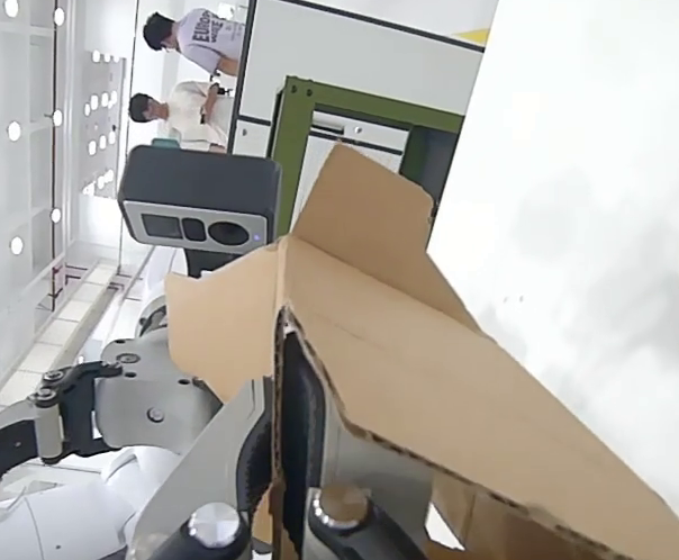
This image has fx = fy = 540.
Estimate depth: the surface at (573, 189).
396 millimeters.
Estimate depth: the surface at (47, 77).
6715 millimeters.
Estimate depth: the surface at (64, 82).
6846 millimeters.
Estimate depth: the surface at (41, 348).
6262 millimeters.
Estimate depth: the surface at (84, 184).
6973 millimeters.
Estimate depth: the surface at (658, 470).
273 millimeters.
